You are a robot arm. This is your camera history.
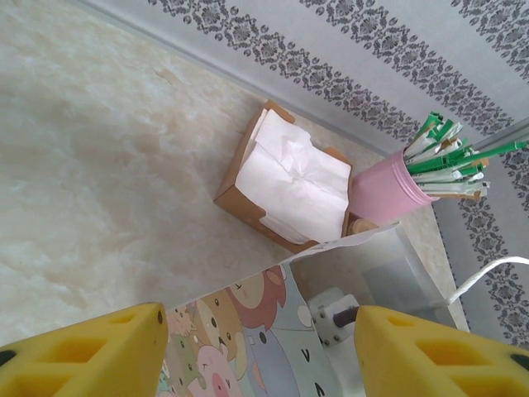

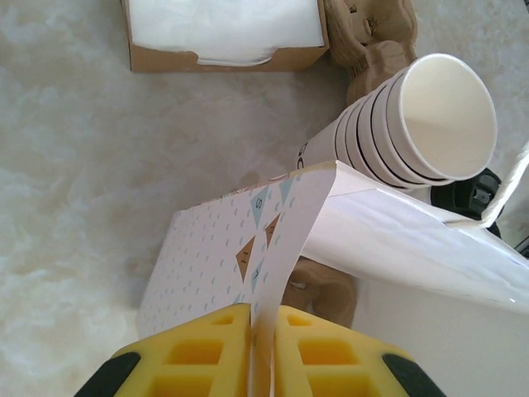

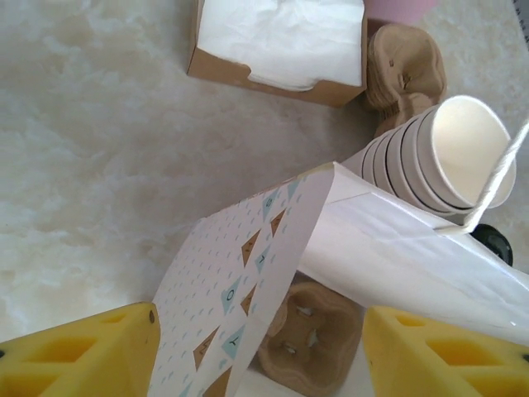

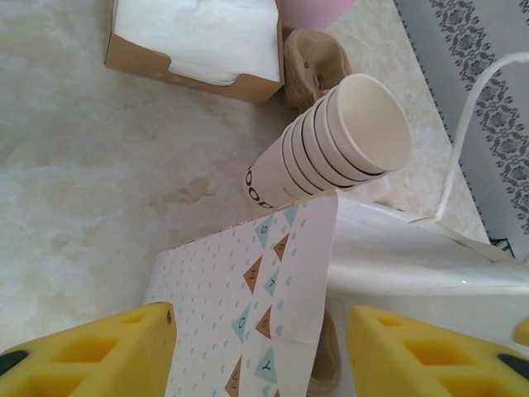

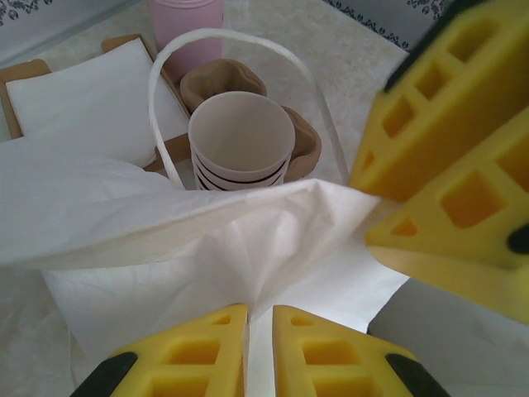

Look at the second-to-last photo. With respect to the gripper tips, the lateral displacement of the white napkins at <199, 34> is 74 mm left.
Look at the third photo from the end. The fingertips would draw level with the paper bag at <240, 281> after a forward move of 40 mm.
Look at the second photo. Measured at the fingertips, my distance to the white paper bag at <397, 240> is 96 mm.
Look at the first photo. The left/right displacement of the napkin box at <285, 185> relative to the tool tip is 38 mm right.
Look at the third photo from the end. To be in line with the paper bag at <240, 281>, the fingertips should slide 9 mm left.
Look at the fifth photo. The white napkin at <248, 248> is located 26 mm from the end effector's fingertips.
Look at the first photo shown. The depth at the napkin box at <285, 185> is 511 mm.
